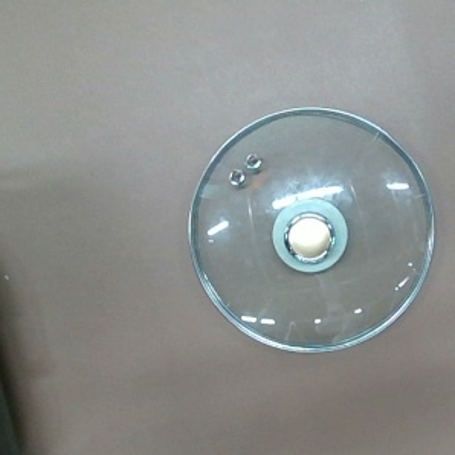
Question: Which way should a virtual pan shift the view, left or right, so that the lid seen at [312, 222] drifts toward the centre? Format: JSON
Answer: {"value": "right"}

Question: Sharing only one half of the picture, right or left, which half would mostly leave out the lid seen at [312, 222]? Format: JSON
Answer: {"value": "left"}

